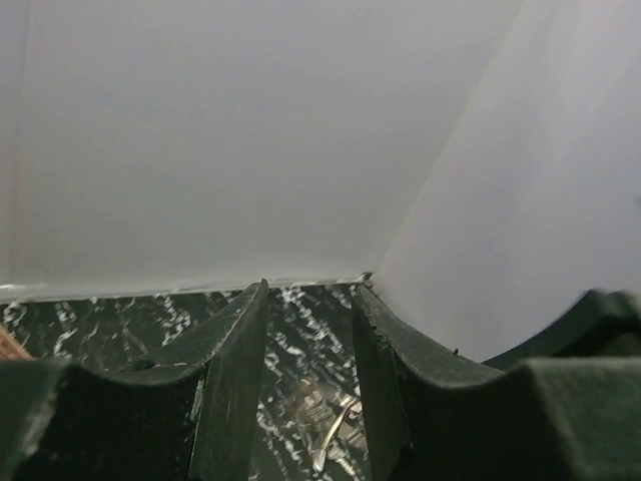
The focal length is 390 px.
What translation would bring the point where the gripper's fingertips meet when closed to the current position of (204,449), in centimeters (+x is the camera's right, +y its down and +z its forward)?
(-1.7, 1.6, -8.3)

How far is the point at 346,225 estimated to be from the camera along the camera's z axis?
0.909 m

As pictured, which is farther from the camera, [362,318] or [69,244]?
[69,244]

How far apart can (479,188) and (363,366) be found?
2.609 feet

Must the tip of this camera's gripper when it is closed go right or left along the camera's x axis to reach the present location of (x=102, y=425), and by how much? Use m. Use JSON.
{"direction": "left", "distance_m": 0.019}

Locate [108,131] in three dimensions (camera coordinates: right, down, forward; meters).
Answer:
(-0.289, -0.158, 0.551)

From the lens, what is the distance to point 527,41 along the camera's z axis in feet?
2.423

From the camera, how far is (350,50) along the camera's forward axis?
0.654m

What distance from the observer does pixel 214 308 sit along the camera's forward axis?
0.722 m

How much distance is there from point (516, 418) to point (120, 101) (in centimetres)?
61.4

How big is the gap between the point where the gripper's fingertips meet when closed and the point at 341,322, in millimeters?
695

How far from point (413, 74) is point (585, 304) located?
0.665 m

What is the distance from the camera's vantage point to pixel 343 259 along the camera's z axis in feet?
3.193

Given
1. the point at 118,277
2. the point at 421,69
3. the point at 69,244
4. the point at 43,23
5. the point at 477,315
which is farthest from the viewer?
the point at 477,315

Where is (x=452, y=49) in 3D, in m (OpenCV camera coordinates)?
(0.264, -0.368, 0.740)

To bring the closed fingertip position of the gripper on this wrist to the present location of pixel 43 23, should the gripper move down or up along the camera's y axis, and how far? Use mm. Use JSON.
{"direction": "up", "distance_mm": 275}

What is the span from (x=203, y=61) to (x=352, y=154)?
34.1cm

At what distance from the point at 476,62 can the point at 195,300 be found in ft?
2.365

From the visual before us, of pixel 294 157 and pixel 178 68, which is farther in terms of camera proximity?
pixel 294 157

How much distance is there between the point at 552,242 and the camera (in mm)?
699

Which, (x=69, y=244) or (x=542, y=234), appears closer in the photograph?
(x=69, y=244)

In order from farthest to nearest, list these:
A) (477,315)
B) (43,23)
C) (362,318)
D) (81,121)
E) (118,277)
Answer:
(477,315) > (118,277) > (81,121) > (43,23) > (362,318)

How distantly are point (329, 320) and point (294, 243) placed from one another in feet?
0.592

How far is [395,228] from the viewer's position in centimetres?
100.4

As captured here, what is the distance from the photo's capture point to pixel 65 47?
0.475 metres

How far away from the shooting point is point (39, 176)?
536 mm

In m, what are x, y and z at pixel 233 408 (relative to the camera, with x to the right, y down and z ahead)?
(-0.017, 0.036, 0.085)
